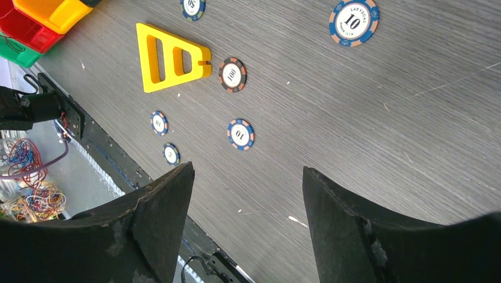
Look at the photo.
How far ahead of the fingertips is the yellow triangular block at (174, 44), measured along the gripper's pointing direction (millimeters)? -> In the gripper's forward direction, the gap from the tips to the yellow triangular block at (174, 44) measures 216 millimeters.
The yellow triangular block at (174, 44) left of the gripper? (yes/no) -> yes
